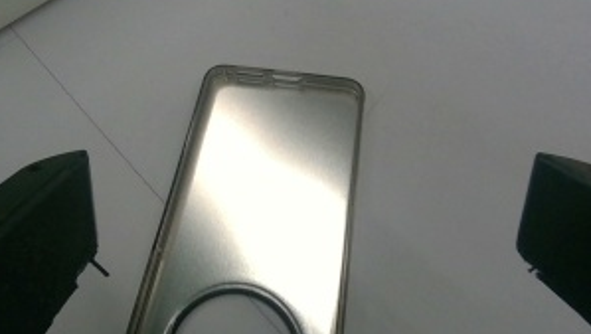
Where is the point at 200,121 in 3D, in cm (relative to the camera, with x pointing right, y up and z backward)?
(-4.7, 2.3, -20.9)

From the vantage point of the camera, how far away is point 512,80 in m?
0.217

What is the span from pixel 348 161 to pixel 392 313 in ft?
0.219

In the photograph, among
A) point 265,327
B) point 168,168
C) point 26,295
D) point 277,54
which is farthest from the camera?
point 277,54

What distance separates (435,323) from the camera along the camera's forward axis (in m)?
0.173

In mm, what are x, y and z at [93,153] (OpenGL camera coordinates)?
(-98, 7, -203)

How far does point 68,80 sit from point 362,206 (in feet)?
0.544

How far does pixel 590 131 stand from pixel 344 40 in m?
0.123

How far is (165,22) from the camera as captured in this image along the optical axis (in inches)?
9.23

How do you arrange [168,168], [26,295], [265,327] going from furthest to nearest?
[168,168], [265,327], [26,295]

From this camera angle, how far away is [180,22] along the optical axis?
234 millimetres

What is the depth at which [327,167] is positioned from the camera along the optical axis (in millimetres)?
199

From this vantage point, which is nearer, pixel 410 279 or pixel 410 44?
pixel 410 279

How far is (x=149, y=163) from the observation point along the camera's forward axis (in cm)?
20.1

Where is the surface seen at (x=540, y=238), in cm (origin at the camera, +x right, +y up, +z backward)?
(4.9, -1.4, -9.1)

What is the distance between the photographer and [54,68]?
0.223 metres

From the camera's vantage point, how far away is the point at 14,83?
219 millimetres

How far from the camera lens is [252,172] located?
19.8 centimetres

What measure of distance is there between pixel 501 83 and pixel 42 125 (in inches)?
9.09

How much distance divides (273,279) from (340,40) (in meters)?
0.128

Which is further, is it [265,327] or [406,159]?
[406,159]

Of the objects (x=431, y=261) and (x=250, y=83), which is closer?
(x=431, y=261)
